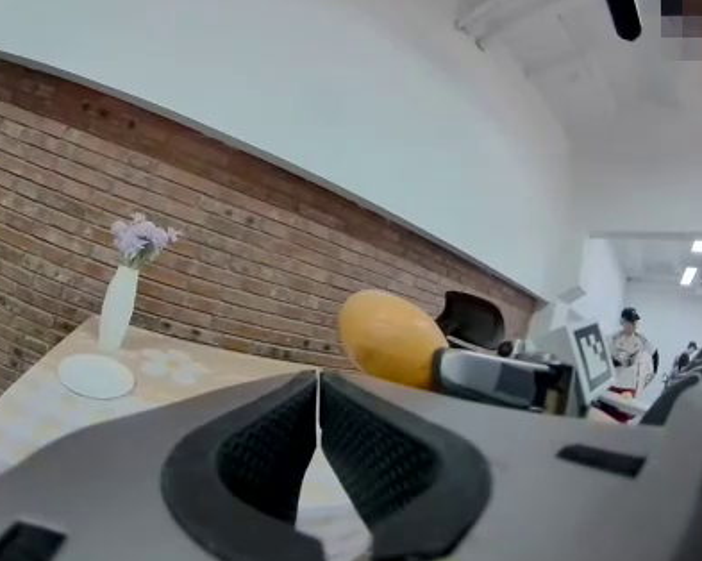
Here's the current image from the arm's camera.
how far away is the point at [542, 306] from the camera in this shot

The distance between the camera and the point at [542, 306] comes out to 223.9 cm.

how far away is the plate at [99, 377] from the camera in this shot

The distance between the camera and the plate at [99, 377] comes out to 40.0 cm.

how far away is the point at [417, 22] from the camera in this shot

The distance between the camera and the point at [417, 22] comes out to 106.0 cm.

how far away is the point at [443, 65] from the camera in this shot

The distance between the camera and the point at [443, 65] comes out to 118.6 cm.

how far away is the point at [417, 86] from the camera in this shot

The distance between the camera and the point at [417, 86] comes out to 110.5 cm.

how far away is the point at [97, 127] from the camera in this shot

The distance between the camera and the point at [97, 127] comes out to 60.0 cm.

